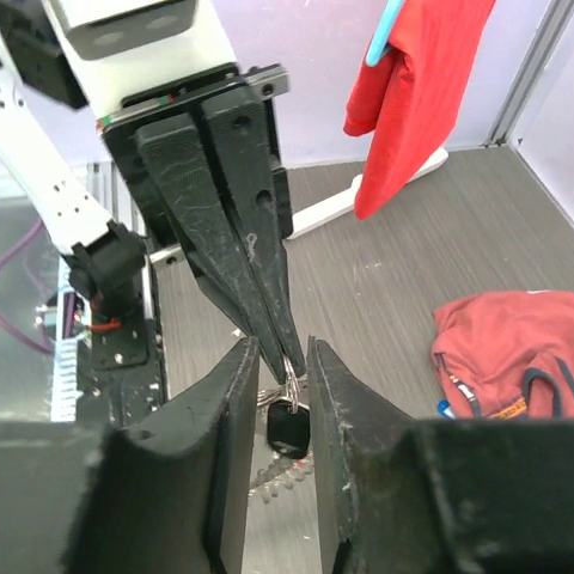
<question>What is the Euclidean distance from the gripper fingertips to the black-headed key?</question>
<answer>roughly 3.0 inches</answer>
